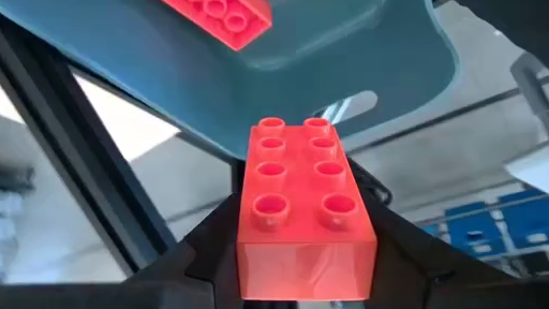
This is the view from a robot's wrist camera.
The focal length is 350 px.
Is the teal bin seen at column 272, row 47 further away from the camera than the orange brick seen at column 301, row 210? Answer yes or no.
Yes
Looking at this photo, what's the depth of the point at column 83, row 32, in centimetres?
Around 16 centimetres
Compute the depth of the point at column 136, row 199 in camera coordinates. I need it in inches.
Around 7 inches
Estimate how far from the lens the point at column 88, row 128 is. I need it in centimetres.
Around 17 centimetres
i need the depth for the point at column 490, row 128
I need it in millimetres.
Around 1750 millimetres
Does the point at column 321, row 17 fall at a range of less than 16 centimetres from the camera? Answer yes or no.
No
